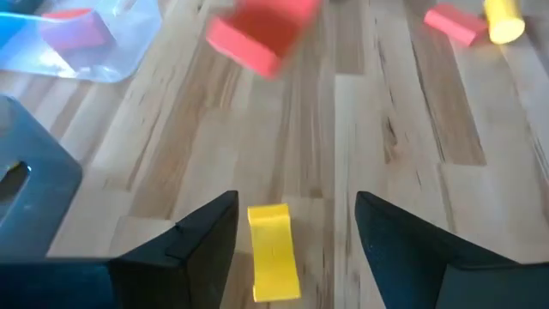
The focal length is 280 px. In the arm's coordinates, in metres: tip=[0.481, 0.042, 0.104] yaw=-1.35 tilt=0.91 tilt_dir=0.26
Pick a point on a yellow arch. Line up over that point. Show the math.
Yellow arch: pixel (274, 251)
Spot straight below the gripper: (299, 264)
Gap right in the image: about -0.019 m
Gap up in the image: about 0.007 m
Image right, in the arm's axes = (cos(yaw), sin(yaw)) = (cos(-1.35), sin(-1.35)) = (0.219, -0.976)
Image up, in the arm's axes = (-sin(yaw), cos(yaw)) = (0.976, 0.219)
Move = gap right * image right + gap up * image up = -0.019 * (0.219, -0.976) + 0.007 * (0.976, 0.219) = (0.003, 0.020) m
Goal = tip + move = (0.481, 0.042) + (0.003, 0.020) = (0.484, 0.062) m
Length of the move = sqrt(0.003^2 + 0.020^2) = 0.02022 m
Lined up already (within 0.02 m)? 0.02022 >= 0.02, so no
